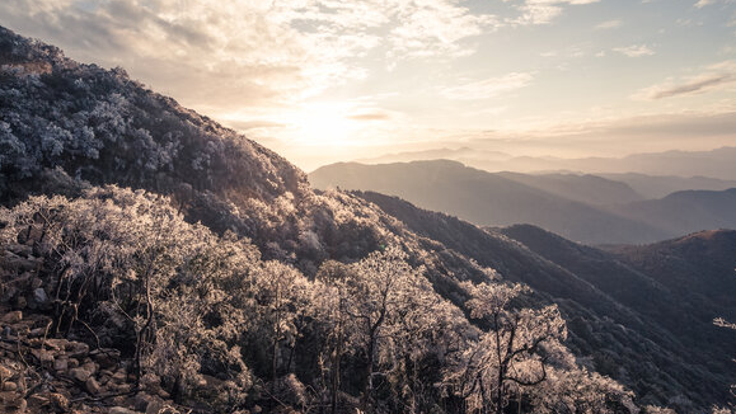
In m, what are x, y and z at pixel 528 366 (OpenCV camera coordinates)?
(10.07, 10.04, 22.66)

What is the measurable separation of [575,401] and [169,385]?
3493 centimetres

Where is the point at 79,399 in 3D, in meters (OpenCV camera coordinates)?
(-10.80, 7.25, 13.98)

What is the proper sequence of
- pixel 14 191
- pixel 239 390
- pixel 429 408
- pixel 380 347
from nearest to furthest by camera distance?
pixel 239 390, pixel 380 347, pixel 429 408, pixel 14 191

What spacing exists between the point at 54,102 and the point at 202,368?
80.7 meters

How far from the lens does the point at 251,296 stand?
34.6 m

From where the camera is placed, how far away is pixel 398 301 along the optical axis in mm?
25498

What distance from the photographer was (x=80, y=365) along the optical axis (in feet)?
62.1

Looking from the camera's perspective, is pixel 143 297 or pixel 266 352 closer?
pixel 143 297

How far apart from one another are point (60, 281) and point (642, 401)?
94.3m

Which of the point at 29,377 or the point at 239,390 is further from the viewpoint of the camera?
the point at 239,390

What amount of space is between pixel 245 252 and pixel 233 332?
61.8 ft

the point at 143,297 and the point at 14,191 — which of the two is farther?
the point at 14,191

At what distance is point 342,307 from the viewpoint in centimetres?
2712

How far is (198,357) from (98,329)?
291 inches

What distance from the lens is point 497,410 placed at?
903 inches

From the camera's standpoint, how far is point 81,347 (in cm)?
2033

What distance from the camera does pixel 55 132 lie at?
6805 centimetres

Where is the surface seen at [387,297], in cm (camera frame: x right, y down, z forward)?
(131, 613, 2458)

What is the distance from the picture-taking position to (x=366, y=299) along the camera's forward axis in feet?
89.5

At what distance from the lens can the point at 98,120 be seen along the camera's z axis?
80004mm

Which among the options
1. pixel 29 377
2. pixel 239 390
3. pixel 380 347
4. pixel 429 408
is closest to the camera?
pixel 29 377

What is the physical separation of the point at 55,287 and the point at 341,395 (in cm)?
2242
